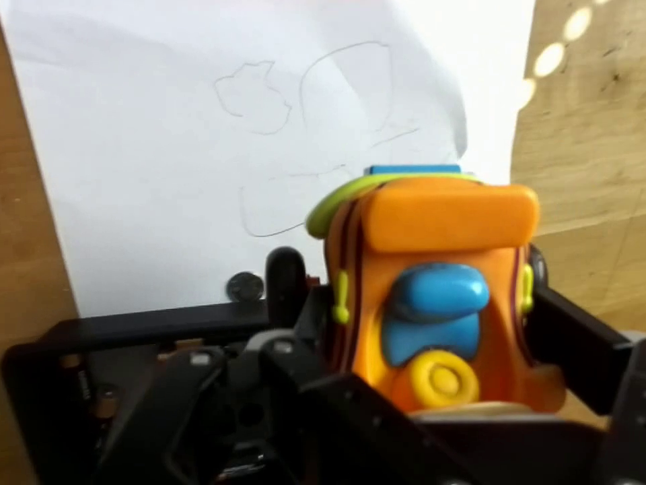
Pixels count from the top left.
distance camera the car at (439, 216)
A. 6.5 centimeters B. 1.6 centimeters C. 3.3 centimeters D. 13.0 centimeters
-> D
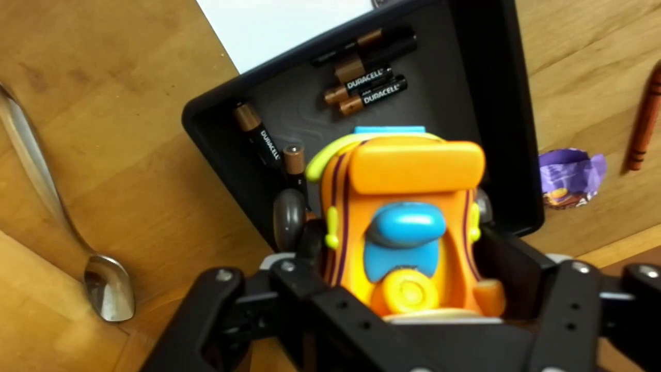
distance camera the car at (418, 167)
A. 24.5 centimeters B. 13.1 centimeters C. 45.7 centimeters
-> B
